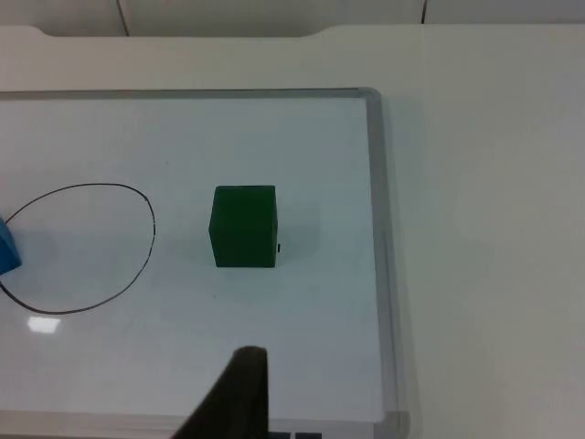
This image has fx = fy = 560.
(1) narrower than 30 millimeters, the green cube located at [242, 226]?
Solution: No.
